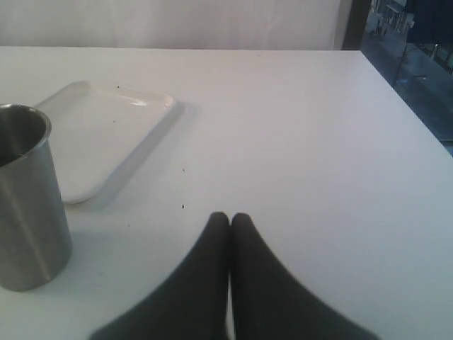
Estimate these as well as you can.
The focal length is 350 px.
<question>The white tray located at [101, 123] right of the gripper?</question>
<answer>No</answer>
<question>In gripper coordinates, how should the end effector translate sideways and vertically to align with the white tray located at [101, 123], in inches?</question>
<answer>6.6 in to the left, 2.2 in down</answer>
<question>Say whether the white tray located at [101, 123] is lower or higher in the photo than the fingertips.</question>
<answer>Higher</answer>
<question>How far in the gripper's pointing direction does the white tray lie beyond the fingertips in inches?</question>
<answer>Approximately 14.5 in</answer>
